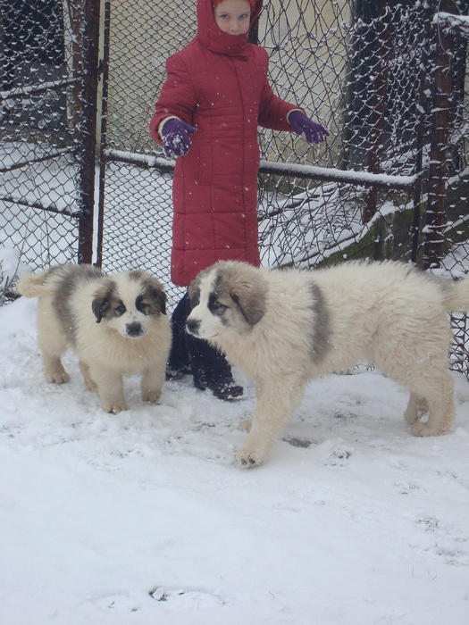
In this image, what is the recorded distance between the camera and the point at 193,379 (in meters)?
4.59

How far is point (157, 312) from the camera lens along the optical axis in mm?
4055

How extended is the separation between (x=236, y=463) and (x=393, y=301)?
4.04 ft

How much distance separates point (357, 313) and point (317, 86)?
420 centimetres

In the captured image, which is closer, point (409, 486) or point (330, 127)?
point (409, 486)

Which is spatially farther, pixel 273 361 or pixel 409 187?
pixel 409 187

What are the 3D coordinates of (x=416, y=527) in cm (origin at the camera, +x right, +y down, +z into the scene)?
(78, 92, 279)

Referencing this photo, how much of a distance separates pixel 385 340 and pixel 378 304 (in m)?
0.20

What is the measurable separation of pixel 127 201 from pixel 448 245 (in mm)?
4415

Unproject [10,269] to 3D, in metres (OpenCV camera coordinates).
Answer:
(-2.02, -0.39, 5.86)

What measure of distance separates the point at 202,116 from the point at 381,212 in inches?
82.5

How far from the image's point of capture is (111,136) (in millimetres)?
8219

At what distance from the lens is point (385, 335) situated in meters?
3.59

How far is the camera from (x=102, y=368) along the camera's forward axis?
3.99 m

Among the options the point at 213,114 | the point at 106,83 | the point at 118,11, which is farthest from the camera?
the point at 118,11

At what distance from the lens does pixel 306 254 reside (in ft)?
17.7

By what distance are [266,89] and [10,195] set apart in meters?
2.47

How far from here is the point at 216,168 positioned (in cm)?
397

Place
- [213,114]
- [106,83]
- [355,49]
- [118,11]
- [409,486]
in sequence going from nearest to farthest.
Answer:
[409,486] → [213,114] → [106,83] → [355,49] → [118,11]

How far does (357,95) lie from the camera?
5.42 meters

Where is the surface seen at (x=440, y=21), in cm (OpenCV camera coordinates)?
(128, -180, 403)

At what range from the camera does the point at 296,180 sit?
17.2ft

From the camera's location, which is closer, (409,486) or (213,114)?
(409,486)
